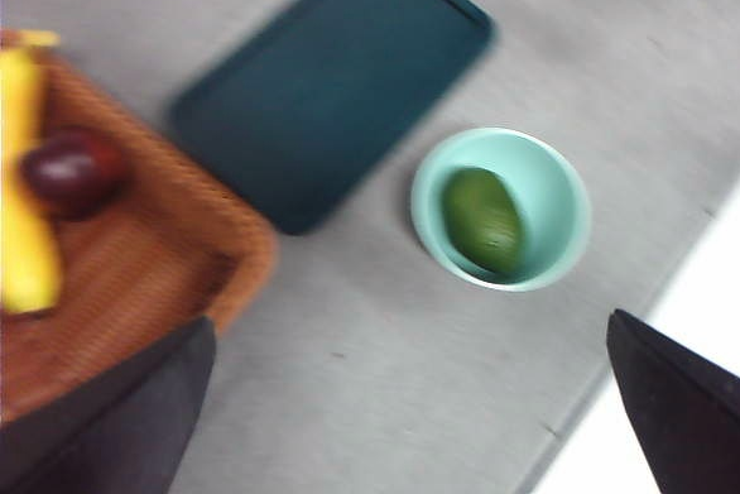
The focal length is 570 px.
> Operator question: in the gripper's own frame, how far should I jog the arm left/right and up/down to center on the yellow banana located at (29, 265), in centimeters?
left by 26.4 cm, down by 11.5 cm
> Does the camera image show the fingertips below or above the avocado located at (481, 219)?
below
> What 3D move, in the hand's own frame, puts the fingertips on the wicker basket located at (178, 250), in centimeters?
left by 17.8 cm, down by 12.3 cm, forward by 28.7 cm
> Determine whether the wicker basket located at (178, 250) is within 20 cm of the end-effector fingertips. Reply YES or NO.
NO
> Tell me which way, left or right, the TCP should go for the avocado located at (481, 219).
right
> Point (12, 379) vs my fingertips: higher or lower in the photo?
lower
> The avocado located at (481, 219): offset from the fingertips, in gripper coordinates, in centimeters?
right by 4.8 cm, down by 9.2 cm, forward by 27.5 cm
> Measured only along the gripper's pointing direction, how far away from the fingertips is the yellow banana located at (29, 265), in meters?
0.247 m
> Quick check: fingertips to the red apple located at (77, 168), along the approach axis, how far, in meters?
0.269 m
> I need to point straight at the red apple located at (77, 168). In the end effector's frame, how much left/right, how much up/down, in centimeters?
left by 23.0 cm, down by 5.2 cm
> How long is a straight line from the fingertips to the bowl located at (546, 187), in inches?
13.2 in
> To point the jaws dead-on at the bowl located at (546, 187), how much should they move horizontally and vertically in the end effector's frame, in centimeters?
right by 10.1 cm, down by 8.1 cm
